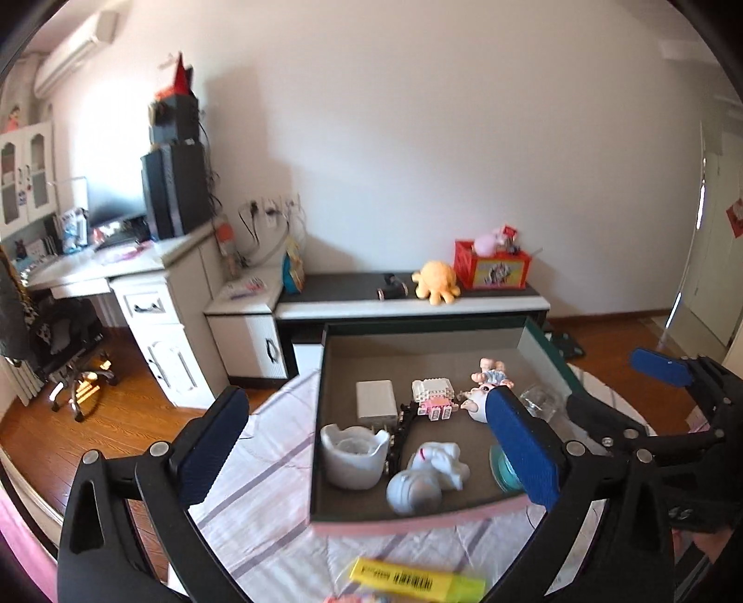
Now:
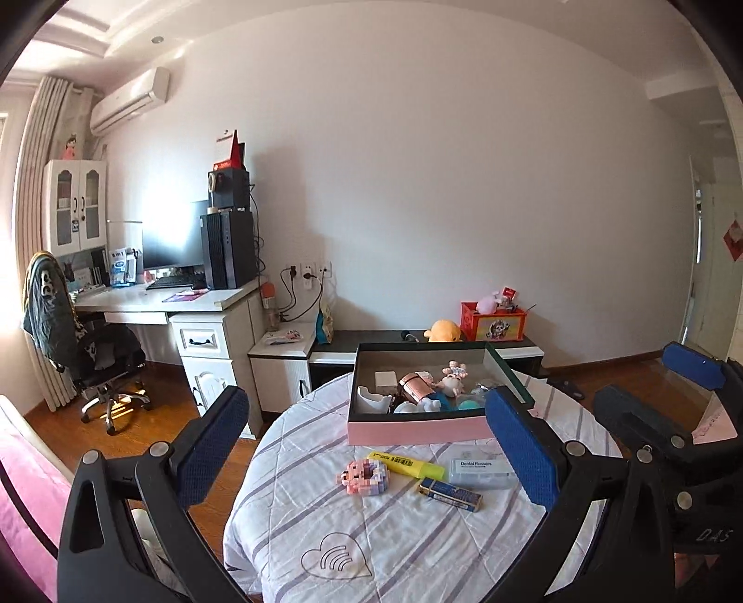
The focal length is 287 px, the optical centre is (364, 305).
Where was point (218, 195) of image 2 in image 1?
[158, 128]
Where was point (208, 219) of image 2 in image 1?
[147, 159]
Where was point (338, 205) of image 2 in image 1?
[306, 126]
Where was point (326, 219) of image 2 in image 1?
[292, 143]
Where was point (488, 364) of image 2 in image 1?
[528, 351]
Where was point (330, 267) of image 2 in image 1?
[298, 201]
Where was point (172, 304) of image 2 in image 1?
[113, 266]
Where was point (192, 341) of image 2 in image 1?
[137, 308]
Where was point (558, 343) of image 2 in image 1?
[559, 292]
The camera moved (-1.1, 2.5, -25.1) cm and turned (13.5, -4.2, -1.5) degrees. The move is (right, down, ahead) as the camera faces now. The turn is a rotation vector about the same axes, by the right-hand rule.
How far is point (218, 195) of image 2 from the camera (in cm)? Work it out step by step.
In image 1: (158, 128)
Lens distortion: too large to triangulate
Depth by eye ≈ 117.0 cm
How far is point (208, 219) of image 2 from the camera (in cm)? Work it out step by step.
In image 1: (147, 159)
Lens distortion: too large to triangulate
Depth by eye ≈ 114.1 cm
